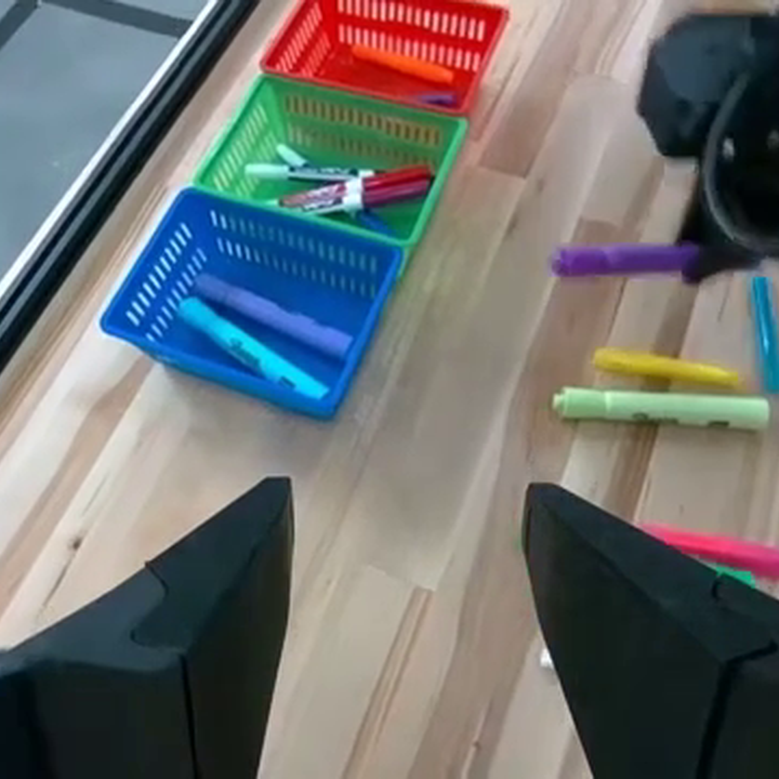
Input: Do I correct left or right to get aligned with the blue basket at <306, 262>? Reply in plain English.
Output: Going by the photo, left.
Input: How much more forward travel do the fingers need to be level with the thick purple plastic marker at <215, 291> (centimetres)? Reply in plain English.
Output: Roughly 36.4 centimetres.
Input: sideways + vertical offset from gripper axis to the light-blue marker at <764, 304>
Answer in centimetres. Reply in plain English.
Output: It's 24.9 centimetres right and 4.2 centimetres down in the gripper's frame.
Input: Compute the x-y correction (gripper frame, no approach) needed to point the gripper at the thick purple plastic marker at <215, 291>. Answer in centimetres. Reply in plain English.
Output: Move 10.6 centimetres left and 3.8 centimetres down.
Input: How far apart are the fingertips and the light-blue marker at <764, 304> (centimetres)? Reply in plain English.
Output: My estimate: 42.6 centimetres.
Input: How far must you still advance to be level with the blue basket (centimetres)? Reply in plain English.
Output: 36.8 centimetres from the fingertips.
